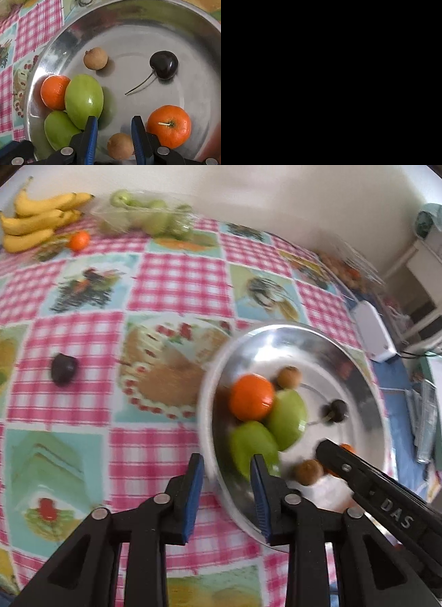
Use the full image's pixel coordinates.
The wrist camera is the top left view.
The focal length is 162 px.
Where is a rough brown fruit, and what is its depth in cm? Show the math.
Position in the image: (96, 58)
Edge pixels: (84, 64), (107, 54)
Apparent size = sqrt((107 - 84)^2 + (64 - 54)^2) = 25 px
True size: about 2.8 cm
Distance from the camera = focal length * true size / apparent size = 162 * 2.8 / 25 = 18.1 cm
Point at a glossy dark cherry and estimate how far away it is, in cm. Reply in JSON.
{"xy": [164, 65], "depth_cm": 14.2}
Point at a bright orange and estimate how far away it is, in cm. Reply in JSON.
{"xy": [54, 92], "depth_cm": 16.0}
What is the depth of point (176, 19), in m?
0.153
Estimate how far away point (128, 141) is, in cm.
13.2
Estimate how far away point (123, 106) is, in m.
0.164
